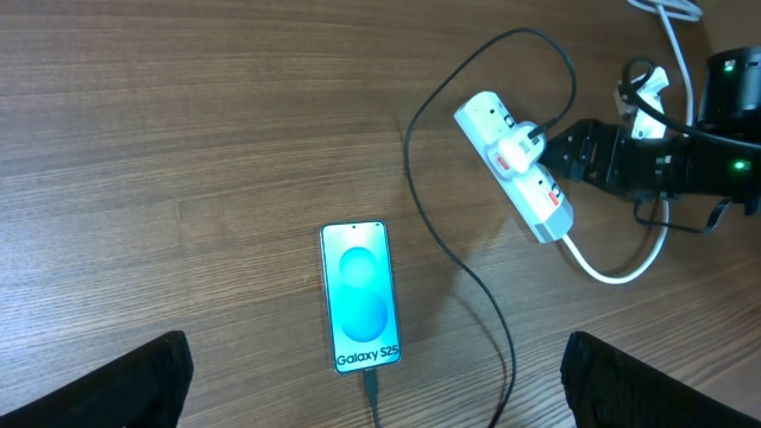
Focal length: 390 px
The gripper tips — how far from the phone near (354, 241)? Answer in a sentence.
I'd put it at 11.9 inches.
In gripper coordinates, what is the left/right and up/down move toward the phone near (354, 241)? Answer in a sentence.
Go 1.1 inches to the left and 5.0 inches down.
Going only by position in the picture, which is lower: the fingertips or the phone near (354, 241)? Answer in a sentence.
The fingertips are lower in the picture.
